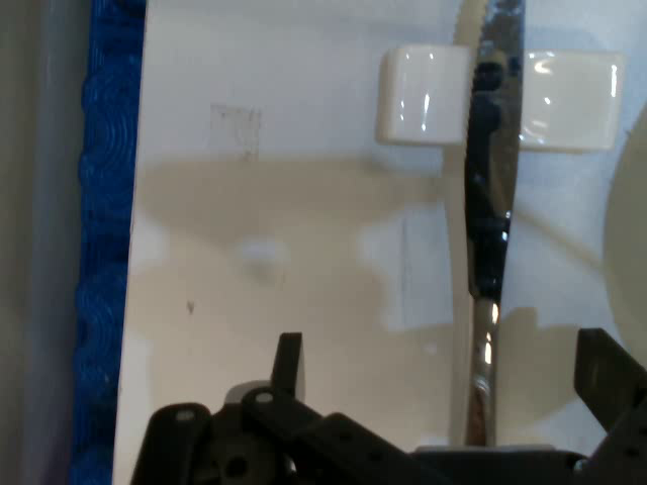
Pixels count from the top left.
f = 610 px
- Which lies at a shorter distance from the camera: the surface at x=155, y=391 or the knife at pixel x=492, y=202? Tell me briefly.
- The knife at pixel x=492, y=202 sits closer.
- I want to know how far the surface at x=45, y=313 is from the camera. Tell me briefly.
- About 20.4 in from the camera.
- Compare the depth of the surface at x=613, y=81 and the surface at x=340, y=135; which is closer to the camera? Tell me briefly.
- the surface at x=613, y=81
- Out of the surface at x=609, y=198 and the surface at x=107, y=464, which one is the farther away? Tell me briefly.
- The farther one is the surface at x=107, y=464.
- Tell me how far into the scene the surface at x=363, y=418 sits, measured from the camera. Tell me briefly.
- Maybe 9.6 in.
